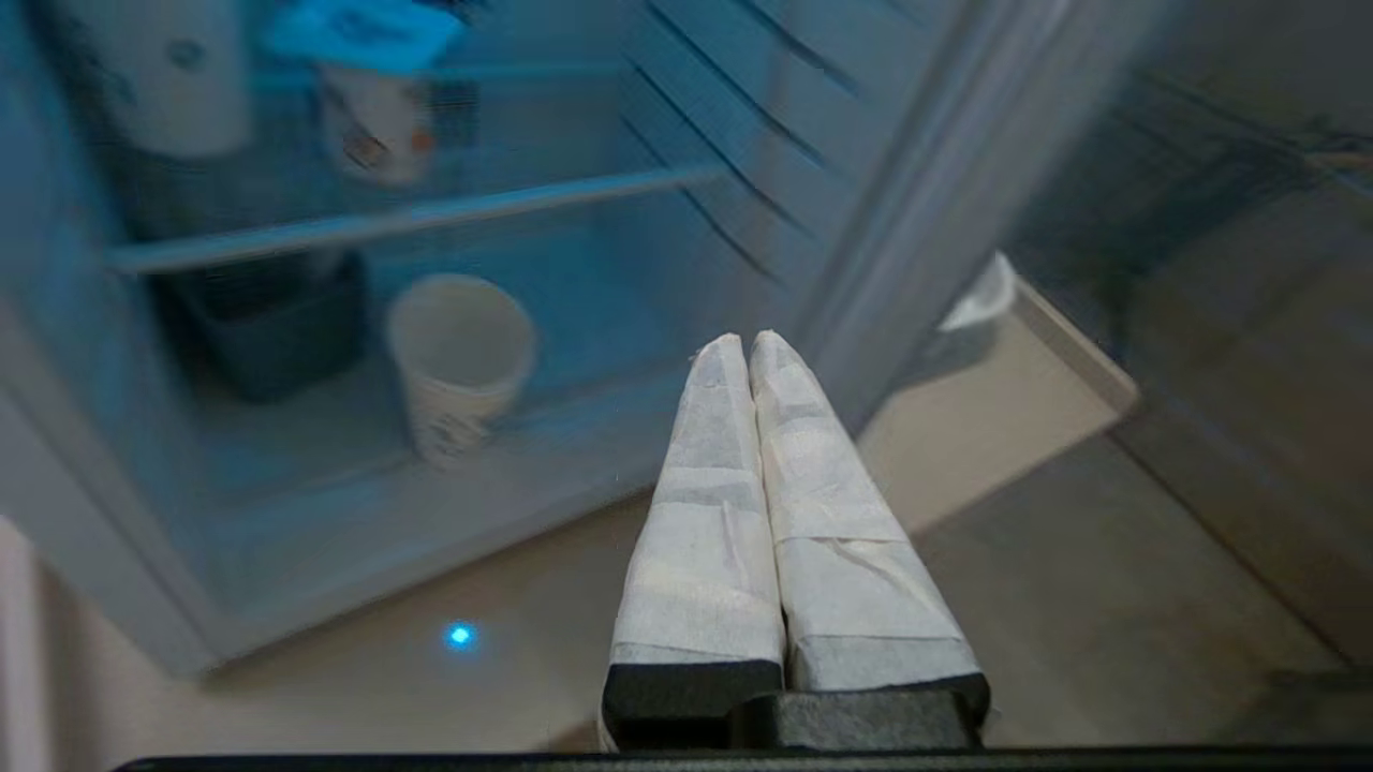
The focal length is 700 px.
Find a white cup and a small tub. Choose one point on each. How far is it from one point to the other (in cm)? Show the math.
White cup: pixel (461, 366), depth ~ 36.5 cm
Small tub: pixel (375, 122), depth ~ 29.3 cm
Offset across the image ~ 10.1 cm
Depth offset = 36.5 - 29.3 = 7.2 cm
Total distance = sqrt(offset across the image**2 + depth offset**2) = sqrt(10.1**2 + 7.2**2) = 12.4 cm
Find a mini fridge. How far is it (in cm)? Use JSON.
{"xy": [321, 471], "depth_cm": 39.4}
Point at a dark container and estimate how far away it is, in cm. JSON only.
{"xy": [267, 332], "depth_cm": 36.6}
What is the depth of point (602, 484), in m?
0.446
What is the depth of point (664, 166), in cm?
43.7
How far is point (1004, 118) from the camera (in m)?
0.263
